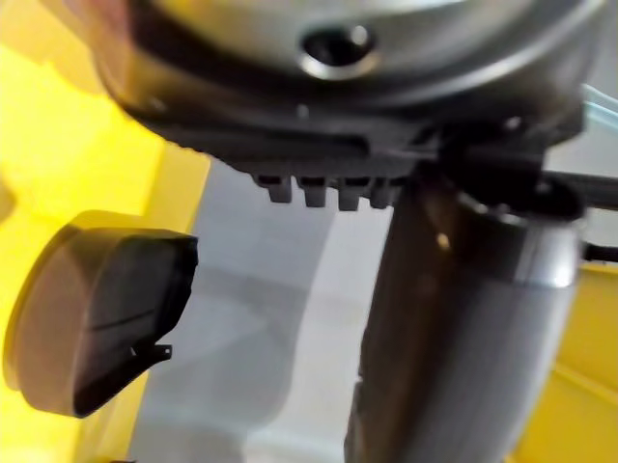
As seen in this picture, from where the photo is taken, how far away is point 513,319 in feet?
0.141

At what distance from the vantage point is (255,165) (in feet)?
0.233

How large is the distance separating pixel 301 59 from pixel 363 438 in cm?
7.5

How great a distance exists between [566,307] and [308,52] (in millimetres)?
54

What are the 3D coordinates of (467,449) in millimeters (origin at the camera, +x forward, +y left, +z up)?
(51, -25, -35)

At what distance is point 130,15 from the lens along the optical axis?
39 millimetres

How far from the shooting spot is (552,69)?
0.139 ft

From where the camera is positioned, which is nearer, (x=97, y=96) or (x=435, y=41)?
(x=435, y=41)

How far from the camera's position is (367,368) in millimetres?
65

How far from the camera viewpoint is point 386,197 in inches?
3.94

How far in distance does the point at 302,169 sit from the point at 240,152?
1.6 cm

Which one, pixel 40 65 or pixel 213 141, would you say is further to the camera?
pixel 40 65

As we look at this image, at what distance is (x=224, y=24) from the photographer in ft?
0.122

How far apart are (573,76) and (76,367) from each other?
0.856ft

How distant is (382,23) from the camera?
0.037 m

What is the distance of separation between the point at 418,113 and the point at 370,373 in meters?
0.052

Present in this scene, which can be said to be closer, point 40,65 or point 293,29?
point 293,29

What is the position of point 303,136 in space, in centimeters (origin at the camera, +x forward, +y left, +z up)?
(5.1, 0.3, 2.0)

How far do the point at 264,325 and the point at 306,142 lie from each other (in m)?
0.848

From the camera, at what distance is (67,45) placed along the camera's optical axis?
16.5 centimetres

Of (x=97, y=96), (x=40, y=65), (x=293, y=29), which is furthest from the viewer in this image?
(x=97, y=96)

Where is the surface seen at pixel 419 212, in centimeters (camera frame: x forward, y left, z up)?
(4.9, -1.6, 0.6)

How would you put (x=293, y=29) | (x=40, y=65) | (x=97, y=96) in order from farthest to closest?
(x=97, y=96), (x=40, y=65), (x=293, y=29)
